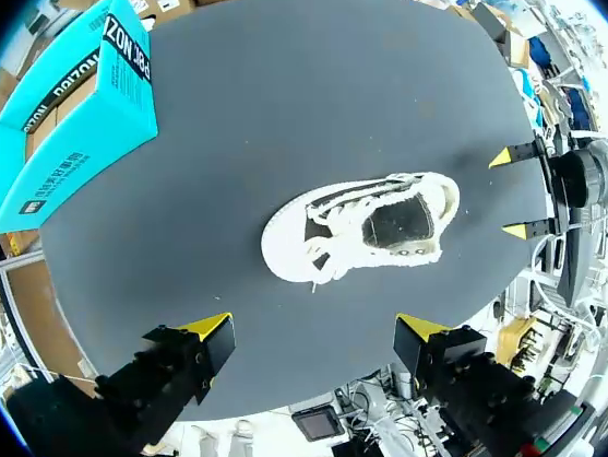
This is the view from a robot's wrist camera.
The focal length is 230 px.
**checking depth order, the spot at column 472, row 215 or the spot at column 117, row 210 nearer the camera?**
the spot at column 117, row 210

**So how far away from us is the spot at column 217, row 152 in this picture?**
around 26.4 cm

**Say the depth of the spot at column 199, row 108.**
around 25.5 cm

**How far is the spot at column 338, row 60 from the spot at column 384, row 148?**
around 15.2 cm

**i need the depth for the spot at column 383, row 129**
around 29.0 cm

